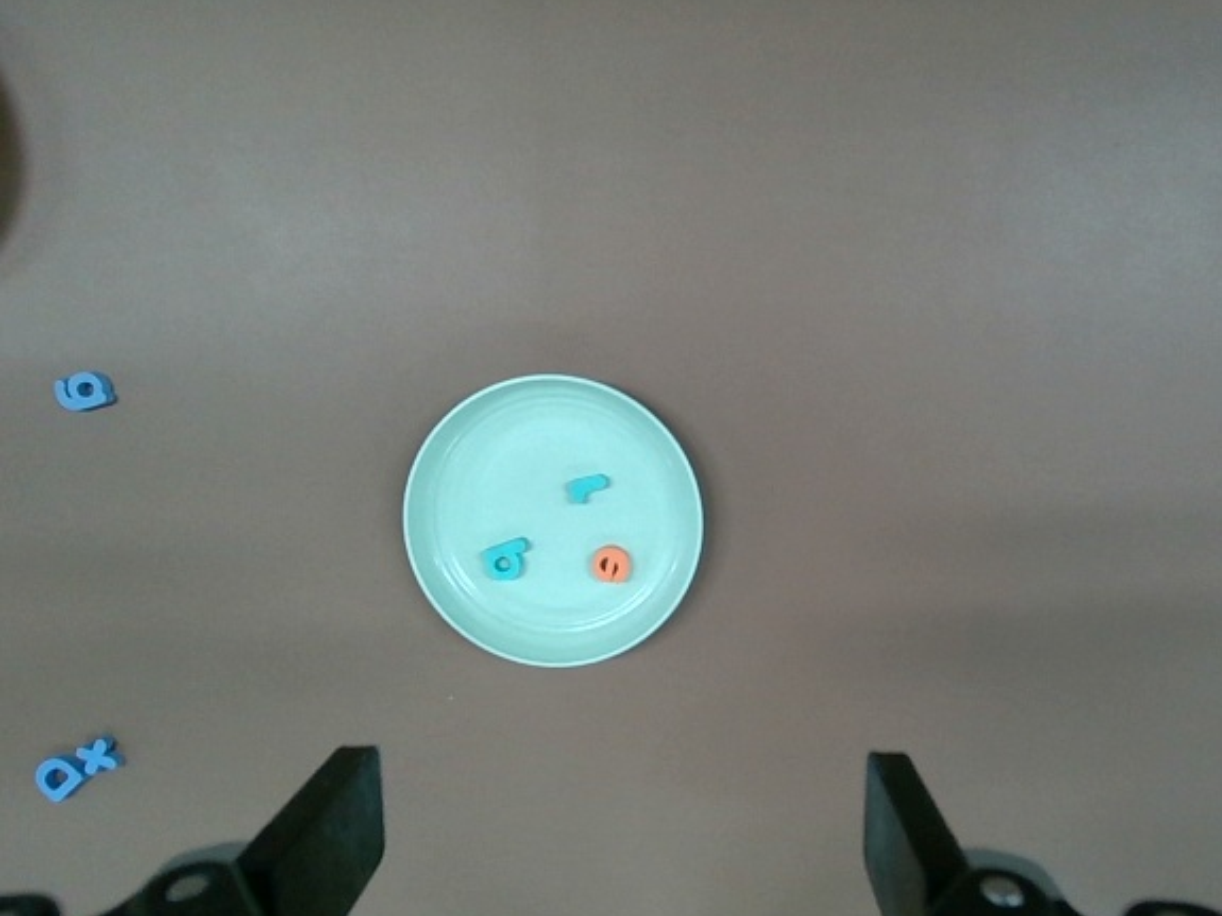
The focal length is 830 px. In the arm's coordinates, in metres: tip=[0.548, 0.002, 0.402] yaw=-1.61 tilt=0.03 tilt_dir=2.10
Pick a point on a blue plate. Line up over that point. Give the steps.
Blue plate: pixel (545, 472)
Spot straight below the gripper: (677, 483)
Offset right in the picture ≈ -0.090 m
Offset up in the picture ≈ 0.006 m
Picture right, in the arm's axes = (cos(yaw), sin(yaw)) = (cos(-1.61), sin(-1.61)) = (-0.039, -0.999)
Picture up, in the arm's axes = (-sin(yaw), cos(yaw)) = (0.999, -0.039)
Move = offset right · picture right + offset up · picture up = -0.090 · (-0.039, -0.999) + 0.006 · (0.999, -0.039) = (0.010, 0.090) m
Goal = tip + move = (0.548, 0.002) + (0.010, 0.090) = (0.558, 0.092) m
Distance to move = √(0.010² + 0.090²) = 0.091 m
Lined up to begin with (within 0.02 m)? 0.091 ≥ 0.02, so no
